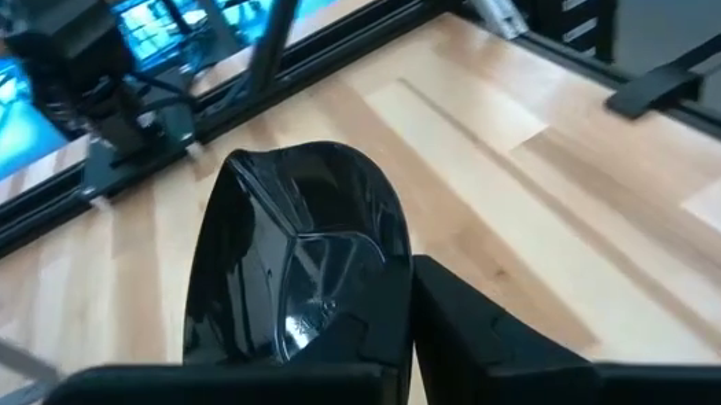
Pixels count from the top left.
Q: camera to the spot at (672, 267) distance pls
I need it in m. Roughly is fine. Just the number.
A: 0.22
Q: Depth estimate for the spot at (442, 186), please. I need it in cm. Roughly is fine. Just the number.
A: 31
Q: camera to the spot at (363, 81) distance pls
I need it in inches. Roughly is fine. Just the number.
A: 17
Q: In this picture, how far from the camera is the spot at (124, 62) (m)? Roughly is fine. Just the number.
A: 0.41
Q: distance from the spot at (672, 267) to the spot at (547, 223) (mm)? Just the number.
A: 66
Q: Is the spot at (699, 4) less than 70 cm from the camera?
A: nope
